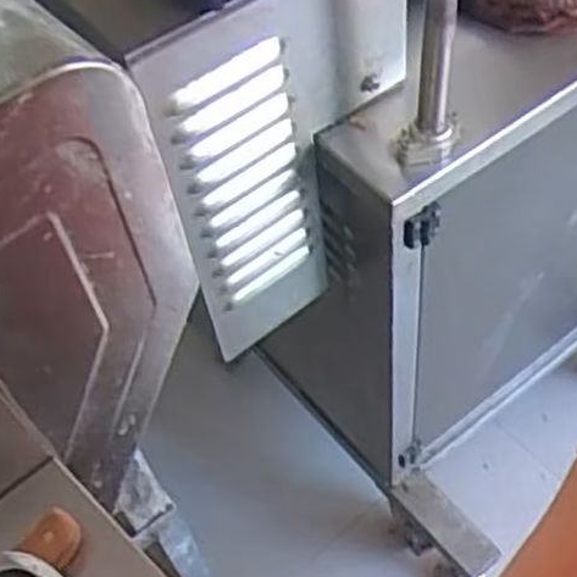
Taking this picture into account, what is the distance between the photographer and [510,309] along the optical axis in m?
1.142

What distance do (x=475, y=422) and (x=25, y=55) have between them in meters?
1.008

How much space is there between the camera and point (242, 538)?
140.7cm

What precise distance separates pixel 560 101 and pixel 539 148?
54 millimetres

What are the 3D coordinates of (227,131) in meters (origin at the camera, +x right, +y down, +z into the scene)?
(-0.047, -0.125, 0.726)

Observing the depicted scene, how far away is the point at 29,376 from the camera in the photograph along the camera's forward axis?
58.4 centimetres

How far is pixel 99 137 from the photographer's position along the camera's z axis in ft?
1.689

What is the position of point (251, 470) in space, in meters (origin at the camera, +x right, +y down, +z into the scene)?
(-0.059, 0.295, 1.424)

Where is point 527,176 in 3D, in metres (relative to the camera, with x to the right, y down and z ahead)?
(0.247, -0.116, 0.895)

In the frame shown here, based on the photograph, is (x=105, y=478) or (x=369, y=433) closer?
(x=105, y=478)

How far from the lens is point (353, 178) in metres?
0.802

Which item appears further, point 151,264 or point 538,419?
point 538,419

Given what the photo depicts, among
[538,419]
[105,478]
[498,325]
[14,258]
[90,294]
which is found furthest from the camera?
[538,419]

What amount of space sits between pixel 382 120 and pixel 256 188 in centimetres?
13.6

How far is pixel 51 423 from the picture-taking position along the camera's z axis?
630 mm

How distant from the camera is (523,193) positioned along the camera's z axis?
0.922 meters

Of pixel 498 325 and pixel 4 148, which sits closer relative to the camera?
pixel 4 148

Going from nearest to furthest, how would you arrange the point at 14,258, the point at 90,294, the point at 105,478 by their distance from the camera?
1. the point at 14,258
2. the point at 90,294
3. the point at 105,478

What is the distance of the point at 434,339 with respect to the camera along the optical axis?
3.513 ft

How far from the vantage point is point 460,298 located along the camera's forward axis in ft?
3.409

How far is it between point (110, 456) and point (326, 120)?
344 millimetres

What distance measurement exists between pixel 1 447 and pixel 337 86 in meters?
0.404

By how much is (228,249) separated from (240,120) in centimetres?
13.8
